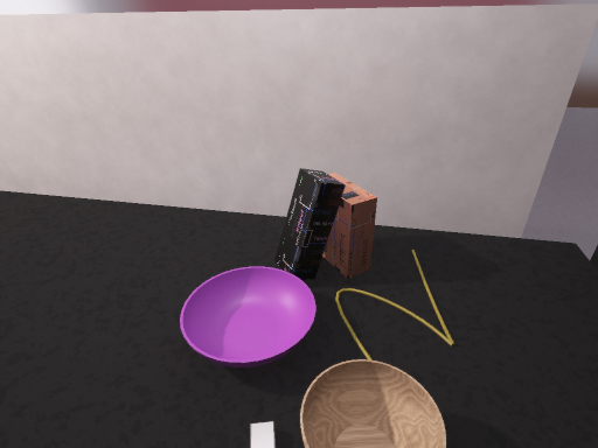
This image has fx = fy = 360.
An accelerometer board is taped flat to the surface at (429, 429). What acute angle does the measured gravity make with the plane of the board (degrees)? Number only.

20

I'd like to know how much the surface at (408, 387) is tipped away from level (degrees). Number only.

79

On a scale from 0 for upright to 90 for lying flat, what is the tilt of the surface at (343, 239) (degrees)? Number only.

1

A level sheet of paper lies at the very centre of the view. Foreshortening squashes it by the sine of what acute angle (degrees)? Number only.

30

